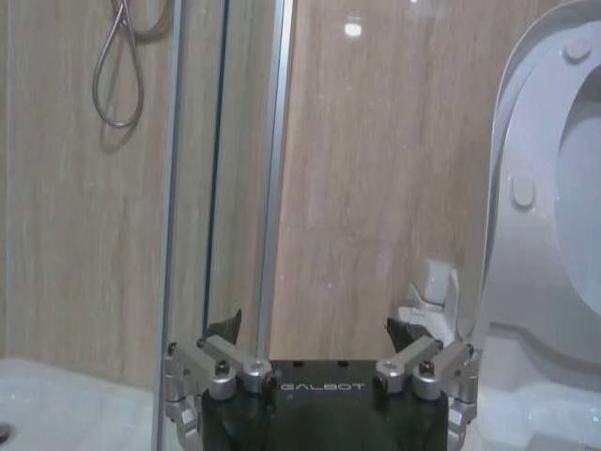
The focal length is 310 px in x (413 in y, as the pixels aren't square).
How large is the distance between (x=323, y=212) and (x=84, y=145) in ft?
2.425

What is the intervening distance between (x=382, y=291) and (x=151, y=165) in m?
0.718

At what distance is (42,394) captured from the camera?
86.6cm

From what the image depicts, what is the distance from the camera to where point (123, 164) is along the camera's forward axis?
2.975ft

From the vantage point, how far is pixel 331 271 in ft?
2.731

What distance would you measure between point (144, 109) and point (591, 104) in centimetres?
104.1

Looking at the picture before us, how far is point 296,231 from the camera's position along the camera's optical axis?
0.847 m

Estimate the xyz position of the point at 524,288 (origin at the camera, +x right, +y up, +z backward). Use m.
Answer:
(0.341, -0.069, -0.459)

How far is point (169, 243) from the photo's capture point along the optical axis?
0.372m

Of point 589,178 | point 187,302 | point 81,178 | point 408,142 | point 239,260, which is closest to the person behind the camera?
point 187,302

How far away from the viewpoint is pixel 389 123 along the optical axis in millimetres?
808

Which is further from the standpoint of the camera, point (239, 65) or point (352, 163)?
point (352, 163)

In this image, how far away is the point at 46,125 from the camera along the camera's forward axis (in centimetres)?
93.3

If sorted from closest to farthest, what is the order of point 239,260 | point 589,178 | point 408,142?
1. point 589,178
2. point 239,260
3. point 408,142

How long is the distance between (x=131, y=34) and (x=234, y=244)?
1.991 ft

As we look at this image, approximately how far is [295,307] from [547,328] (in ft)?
1.812

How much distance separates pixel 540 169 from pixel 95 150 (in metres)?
1.097

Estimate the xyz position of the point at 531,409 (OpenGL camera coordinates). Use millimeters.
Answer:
(362, -213, -473)

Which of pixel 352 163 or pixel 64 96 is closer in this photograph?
pixel 352 163

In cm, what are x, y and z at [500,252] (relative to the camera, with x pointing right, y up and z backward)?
(30.5, -2.7, -46.1)

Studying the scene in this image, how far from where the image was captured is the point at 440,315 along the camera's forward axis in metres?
0.606

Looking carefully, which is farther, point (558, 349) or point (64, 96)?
point (64, 96)

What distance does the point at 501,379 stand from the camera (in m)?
0.488
